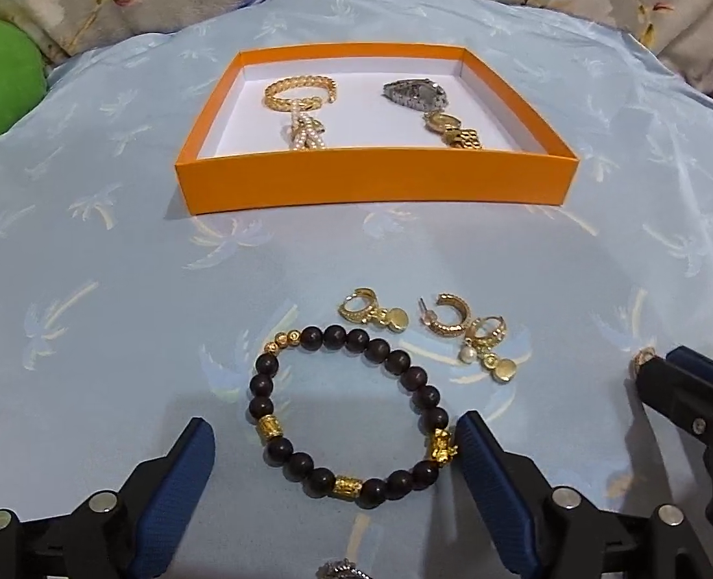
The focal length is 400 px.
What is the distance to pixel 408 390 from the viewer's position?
12.9 centimetres

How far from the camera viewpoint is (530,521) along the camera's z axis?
66mm

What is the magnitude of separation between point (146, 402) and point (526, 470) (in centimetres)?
12.2

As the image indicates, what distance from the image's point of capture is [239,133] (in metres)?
0.249

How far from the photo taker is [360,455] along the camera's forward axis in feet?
0.376

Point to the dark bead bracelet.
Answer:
(349, 417)

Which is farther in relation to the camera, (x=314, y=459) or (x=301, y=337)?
(x=301, y=337)

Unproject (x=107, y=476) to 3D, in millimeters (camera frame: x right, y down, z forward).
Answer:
(-83, 62, 103)

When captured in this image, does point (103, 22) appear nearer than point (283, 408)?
No

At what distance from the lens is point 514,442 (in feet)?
0.383

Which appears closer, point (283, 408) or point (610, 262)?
point (283, 408)

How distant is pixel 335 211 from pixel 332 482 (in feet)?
0.418

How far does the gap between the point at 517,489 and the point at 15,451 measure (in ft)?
0.561

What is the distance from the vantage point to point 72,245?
18.0cm

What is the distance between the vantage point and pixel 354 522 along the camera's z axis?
101mm

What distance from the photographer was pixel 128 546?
0.182 feet

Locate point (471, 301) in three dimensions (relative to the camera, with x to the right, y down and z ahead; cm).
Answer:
(4.6, 0.4, 15.6)

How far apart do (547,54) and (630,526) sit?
46.5 cm
